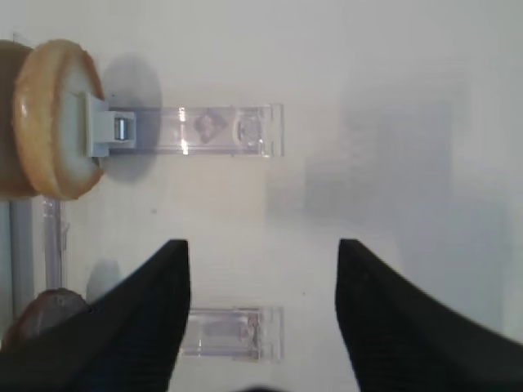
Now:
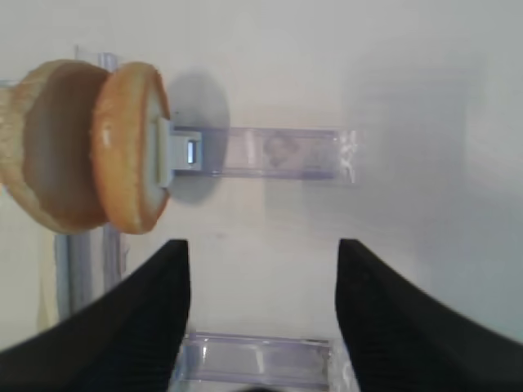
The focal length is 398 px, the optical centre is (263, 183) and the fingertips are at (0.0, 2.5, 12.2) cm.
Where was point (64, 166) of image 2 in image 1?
out of view
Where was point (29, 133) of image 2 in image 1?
out of view
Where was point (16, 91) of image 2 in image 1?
out of view
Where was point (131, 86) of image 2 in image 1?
[49, 57]
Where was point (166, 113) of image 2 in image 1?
[98, 93]
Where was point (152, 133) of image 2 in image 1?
[74, 104]
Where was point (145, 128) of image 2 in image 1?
[61, 94]
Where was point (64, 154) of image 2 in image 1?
out of view
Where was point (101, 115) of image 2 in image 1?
[20, 83]
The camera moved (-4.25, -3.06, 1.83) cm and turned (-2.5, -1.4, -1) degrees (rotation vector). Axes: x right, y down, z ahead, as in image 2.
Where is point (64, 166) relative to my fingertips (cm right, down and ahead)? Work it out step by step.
Same point in image 1: out of view, so can't triangulate
Depth by eye ≈ 19.8 cm
Right of the camera = (x − centre x) × depth / focal length = (64 − 263) × 19.8 / 398 = -9.9 cm
Down from the camera = (y − centre y) × depth / focal length = (166 − 183) × 19.8 / 398 = -0.8 cm
Offset = (right, down, depth) − fingertips = (-9.9, -0.8, 19.8) − (0.0, 2.5, 12.2) = (-9.9, -3.3, 7.6) cm
Between the fingers? no
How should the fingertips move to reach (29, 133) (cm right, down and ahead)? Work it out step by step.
Same point in image 1: out of view, so can't triangulate
Depth by eye ≈ 17.8 cm
Right of the camera = (x − centre x) × depth / focal length = (29 − 263) × 17.8 / 398 = -10.5 cm
Down from the camera = (y − centre y) × depth / focal length = (133 − 183) × 17.8 / 398 = -2.2 cm
Offset = (right, down, depth) − fingertips = (-10.5, -2.2, 17.8) − (0.0, 2.5, 12.2) = (-10.5, -4.7, 5.6) cm
Between the fingers? no
